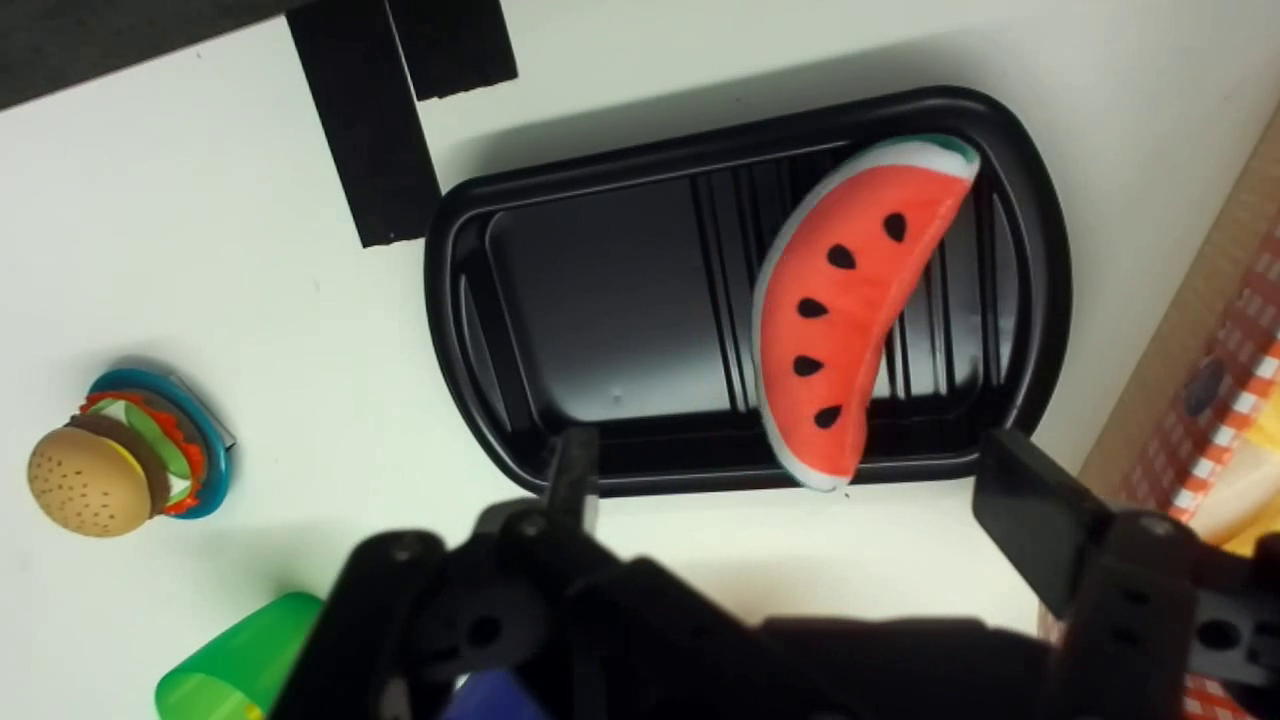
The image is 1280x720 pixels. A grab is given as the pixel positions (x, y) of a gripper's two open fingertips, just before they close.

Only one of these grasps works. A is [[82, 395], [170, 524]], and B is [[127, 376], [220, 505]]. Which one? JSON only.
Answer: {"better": "A", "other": "slips"}

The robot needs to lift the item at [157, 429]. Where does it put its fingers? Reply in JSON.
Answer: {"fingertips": [[70, 400], [173, 522]]}

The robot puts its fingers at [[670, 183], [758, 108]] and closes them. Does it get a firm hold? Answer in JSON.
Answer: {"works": false, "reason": "too_narrow"}

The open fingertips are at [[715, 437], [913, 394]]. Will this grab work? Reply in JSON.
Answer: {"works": false, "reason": "off_balance"}

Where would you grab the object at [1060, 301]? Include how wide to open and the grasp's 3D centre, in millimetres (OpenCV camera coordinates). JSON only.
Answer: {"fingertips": [[686, 101], [703, 196]], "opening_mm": 37, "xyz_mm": [21, -85, 294]}

